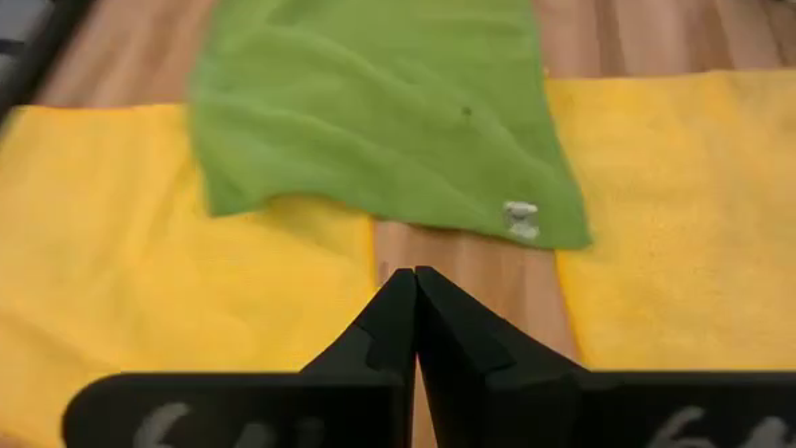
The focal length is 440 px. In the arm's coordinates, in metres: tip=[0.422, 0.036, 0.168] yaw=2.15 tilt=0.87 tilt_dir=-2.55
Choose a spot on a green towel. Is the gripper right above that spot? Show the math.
Green towel: at (369, 99)
Going straight down, the gripper lands at: (394, 387)
Gap right in the picture: about -0.014 m
Gap up in the picture: about 0.207 m
Picture right, in the arm's axes = (cos(yaw), sin(yaw)) = (cos(2.15), sin(2.15)) = (-0.547, 0.837)
Picture up, in the arm's axes = (-sin(yaw), cos(yaw)) = (-0.837, -0.547)
Move = gap right * picture right + gap up * picture up = -0.014 * (-0.547, 0.837) + 0.207 * (-0.837, -0.547) = (-0.166, -0.125) m
New position = tip + move = (0.422, 0.036) + (-0.166, -0.125) = (0.256, -0.089) m
Length of the move = sqrt((-0.166)^2 + (-0.125)^2) = 0.208 m
Lined up (within 0.02 m)? 0.208 >= 0.02, so no
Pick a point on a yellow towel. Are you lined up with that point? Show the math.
Yellow towel: at (154, 286)
Going straight down, the gripper lands at: (394, 387)
Gap right in the picture: about -0.155 m
Gap up in the picture: about 0.062 m
Picture right, in the arm's axes = (cos(yaw), sin(yaw)) = (cos(2.15), sin(2.15)) = (-0.547, 0.837)
Picture up, in the arm's axes = (-sin(yaw), cos(yaw)) = (-0.837, -0.547)
Move = gap right * picture right + gap up * picture up = -0.155 * (-0.547, 0.837) + 0.062 * (-0.837, -0.547) = (0.033, -0.164) m
New position = tip + move = (0.422, 0.036) + (0.033, -0.164) = (0.455, -0.128) m
Length of the move = sqrt(0.033^2 + (-0.164)^2) = 0.167 m
Lined up (within 0.02 m)? 0.167 >= 0.02, so no
